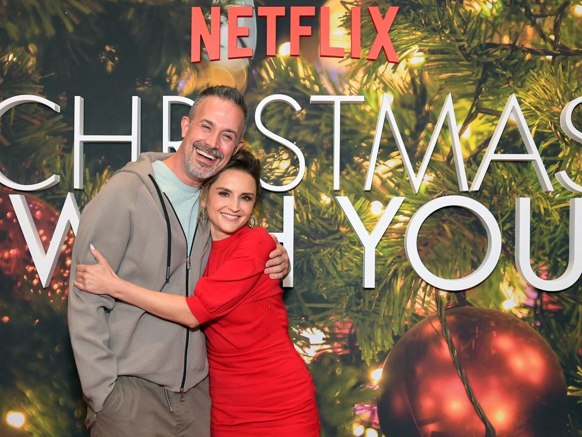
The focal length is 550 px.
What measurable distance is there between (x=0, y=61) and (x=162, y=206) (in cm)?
120

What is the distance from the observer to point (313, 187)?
2.29 m

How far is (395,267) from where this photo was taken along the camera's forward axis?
2.27 m

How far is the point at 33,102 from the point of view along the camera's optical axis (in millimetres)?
2321

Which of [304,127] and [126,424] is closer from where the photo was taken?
[126,424]

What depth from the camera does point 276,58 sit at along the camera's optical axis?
7.50ft

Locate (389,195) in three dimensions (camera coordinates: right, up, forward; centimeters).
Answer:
(42, 10, 228)

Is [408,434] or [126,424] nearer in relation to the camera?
[126,424]

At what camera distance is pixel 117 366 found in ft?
5.34

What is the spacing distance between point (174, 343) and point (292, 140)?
100cm

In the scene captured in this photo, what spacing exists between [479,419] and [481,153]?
1104mm

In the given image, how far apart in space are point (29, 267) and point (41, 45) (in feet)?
3.07

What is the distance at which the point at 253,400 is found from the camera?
1.74m

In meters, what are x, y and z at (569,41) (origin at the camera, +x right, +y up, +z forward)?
(1.16, 0.74, 2.26)

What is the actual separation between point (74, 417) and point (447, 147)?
1.92m

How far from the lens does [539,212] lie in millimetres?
2262

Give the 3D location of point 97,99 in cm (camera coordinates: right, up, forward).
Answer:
(-81, 50, 231)

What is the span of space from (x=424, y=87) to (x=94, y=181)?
1.44m

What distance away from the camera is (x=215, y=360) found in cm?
182

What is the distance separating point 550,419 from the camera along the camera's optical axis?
7.32ft

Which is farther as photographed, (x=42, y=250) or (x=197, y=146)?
(x=42, y=250)
